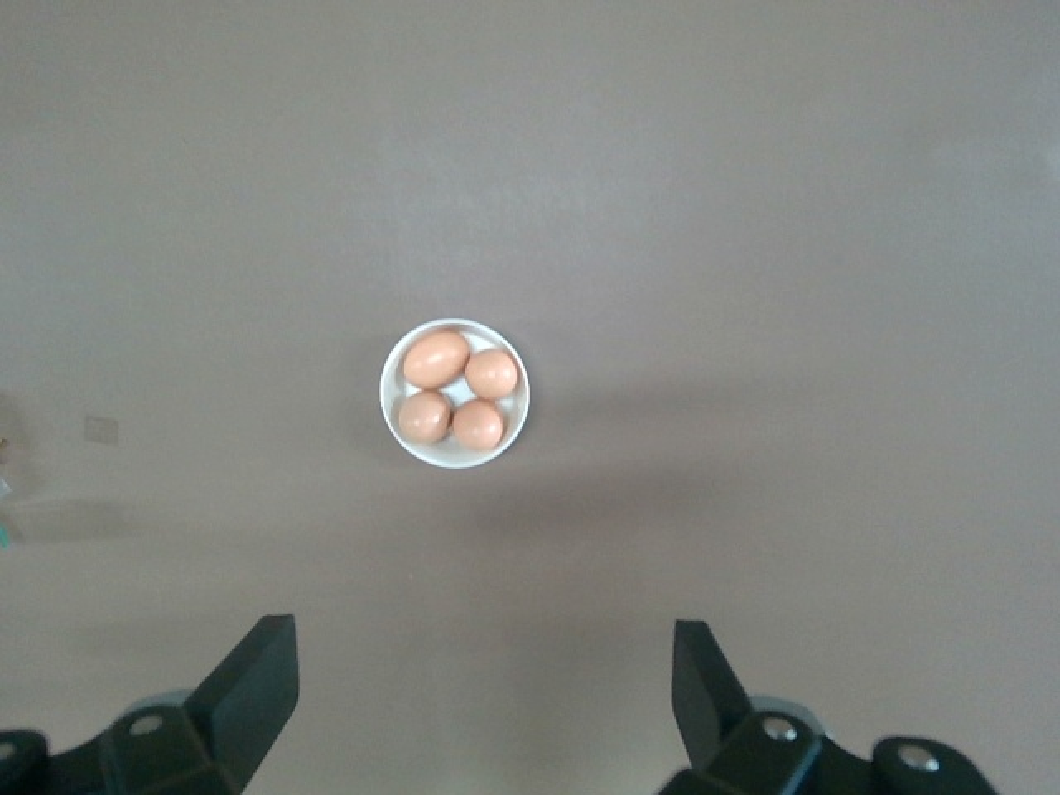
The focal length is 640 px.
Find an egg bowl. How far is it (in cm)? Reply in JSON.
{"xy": [448, 454], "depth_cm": 52.7}
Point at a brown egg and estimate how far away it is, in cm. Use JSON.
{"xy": [436, 360], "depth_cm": 51.5}
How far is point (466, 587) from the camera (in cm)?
59.0
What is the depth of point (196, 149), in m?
0.53
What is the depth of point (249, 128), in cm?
52.2
